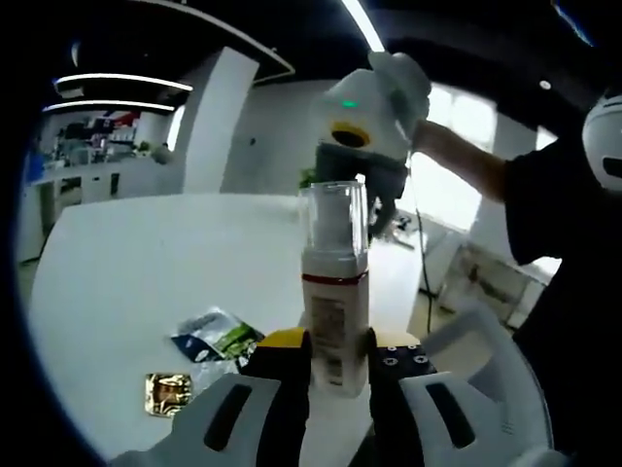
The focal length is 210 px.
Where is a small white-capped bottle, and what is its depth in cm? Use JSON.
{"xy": [335, 274], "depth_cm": 8.1}
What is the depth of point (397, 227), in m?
1.377
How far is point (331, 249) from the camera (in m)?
0.080
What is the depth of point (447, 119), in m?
1.847
